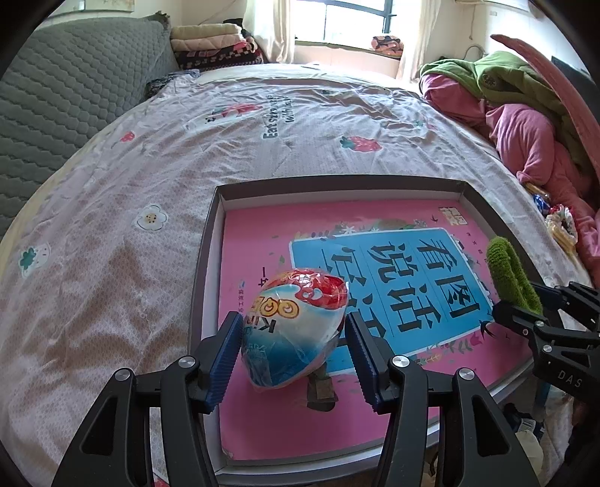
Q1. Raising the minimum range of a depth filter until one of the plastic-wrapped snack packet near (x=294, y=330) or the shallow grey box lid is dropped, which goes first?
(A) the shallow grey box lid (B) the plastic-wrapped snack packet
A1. (B) the plastic-wrapped snack packet

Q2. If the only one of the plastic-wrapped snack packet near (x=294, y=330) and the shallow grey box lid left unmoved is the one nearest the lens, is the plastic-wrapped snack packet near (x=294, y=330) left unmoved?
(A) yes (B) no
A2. (A) yes

